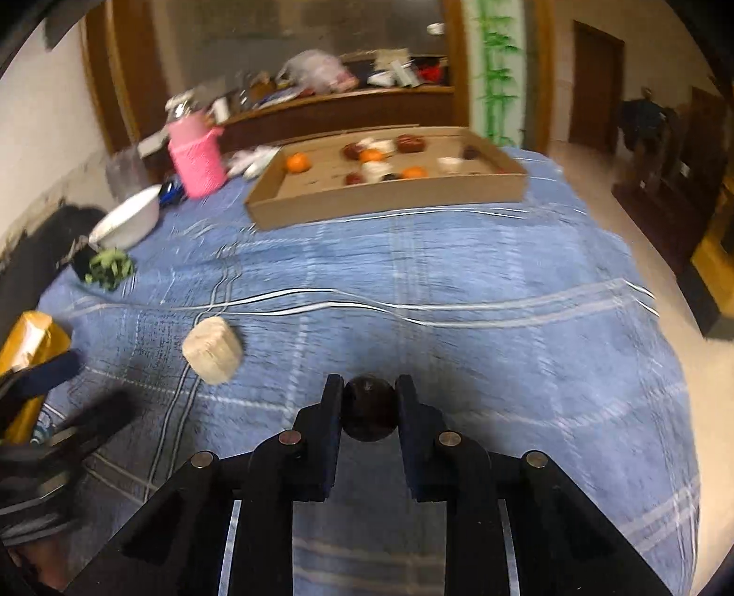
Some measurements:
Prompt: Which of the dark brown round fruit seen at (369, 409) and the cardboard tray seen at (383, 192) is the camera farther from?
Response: cardboard tray

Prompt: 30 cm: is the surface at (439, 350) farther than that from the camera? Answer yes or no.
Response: No

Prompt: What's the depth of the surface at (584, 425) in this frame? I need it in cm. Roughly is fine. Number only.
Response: 11

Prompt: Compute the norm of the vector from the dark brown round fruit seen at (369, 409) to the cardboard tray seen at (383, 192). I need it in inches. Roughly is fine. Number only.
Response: 9

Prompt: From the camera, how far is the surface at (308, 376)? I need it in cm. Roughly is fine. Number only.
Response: 16

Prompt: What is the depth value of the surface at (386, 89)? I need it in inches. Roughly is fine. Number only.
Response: 24

